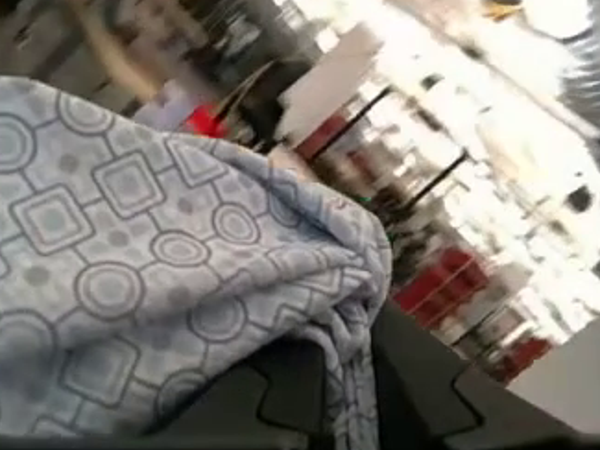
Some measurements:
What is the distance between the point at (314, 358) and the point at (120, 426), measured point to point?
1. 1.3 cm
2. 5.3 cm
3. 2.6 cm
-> 3. 2.6 cm
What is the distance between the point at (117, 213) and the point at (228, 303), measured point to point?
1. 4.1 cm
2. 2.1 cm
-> 2. 2.1 cm
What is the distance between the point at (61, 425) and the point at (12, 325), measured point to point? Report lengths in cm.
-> 1.4 cm
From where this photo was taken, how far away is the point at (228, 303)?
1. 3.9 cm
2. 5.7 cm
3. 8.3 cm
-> 3. 8.3 cm
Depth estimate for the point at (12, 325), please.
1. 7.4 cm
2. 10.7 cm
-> 1. 7.4 cm
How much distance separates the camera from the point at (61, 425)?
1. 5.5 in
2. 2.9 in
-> 2. 2.9 in
